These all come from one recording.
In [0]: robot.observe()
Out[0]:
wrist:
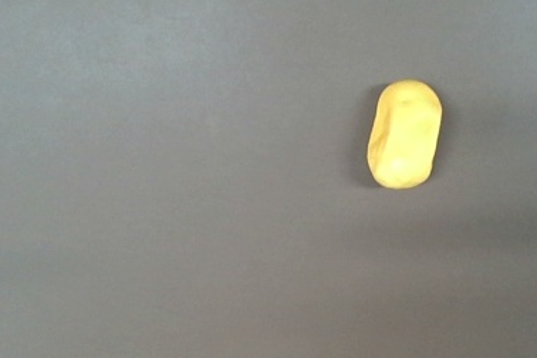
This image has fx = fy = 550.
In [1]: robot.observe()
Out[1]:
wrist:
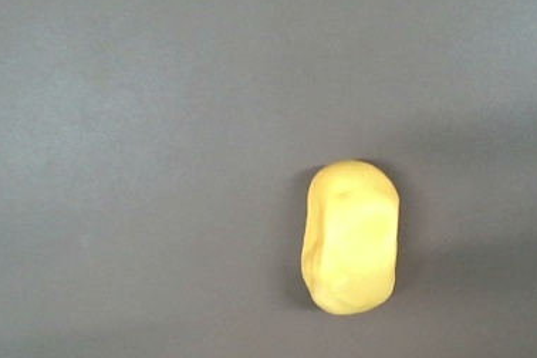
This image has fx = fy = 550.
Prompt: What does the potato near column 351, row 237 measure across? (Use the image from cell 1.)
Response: 5.4 cm

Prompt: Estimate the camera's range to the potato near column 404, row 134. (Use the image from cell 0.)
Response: 45.6 cm

